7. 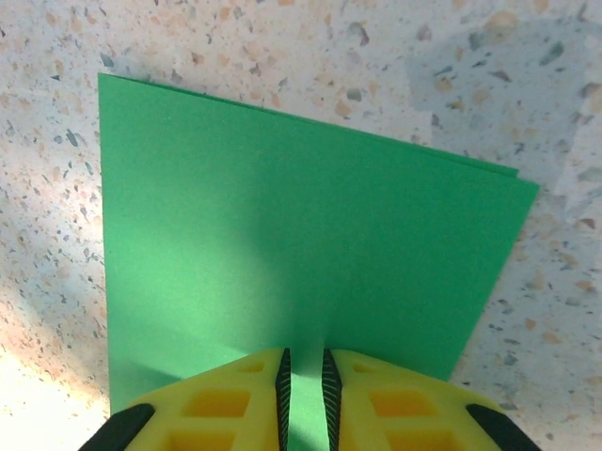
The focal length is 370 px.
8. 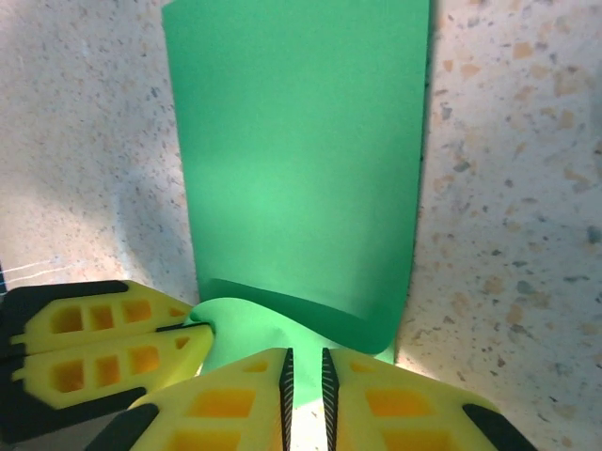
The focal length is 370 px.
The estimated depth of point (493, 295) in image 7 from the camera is seven centimetres.
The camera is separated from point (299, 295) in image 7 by nine centimetres.
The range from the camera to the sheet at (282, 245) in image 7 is eight centimetres.
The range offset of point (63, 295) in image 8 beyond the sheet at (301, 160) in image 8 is three centimetres.
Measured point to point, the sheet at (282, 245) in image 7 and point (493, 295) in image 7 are five centimetres apart.
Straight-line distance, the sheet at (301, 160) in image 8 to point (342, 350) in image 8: five centimetres.
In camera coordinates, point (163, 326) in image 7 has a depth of eleven centimetres.
